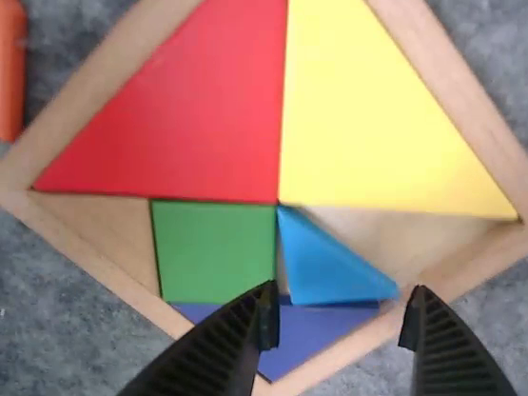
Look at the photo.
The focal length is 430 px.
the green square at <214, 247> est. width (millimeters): 36
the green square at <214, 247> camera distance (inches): 5
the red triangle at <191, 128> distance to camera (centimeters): 11
